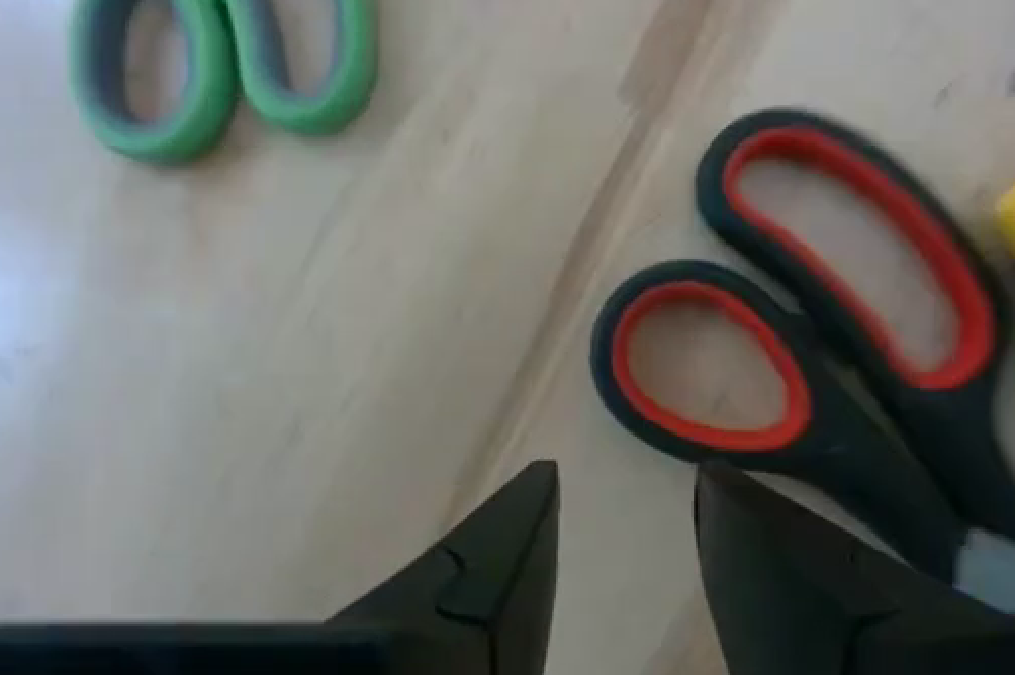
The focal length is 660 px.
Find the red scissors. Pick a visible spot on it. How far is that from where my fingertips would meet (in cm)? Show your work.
Where the fingertips would meet: pixel (630, 484), depth ≈ 11.0 cm
Red scissors: pixel (931, 488), depth ≈ 12.6 cm
Forward = object depth - fingertip depth = 12.6 - 11.0 = 1.6 cm
Right of the fingertips ≈ 6.0 cm
Down from the fingertips ≈ 0.4 cm
Total distance = sqrt(forward^2 + right^2 + down^2) = sqrt(1.6^2 + 6.0^2 + 0.4^2) = 6.2 cm
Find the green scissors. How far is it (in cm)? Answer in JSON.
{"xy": [225, 29], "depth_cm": 14.4}
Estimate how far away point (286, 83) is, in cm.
14.5
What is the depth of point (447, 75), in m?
0.144
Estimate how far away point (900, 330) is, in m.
0.134
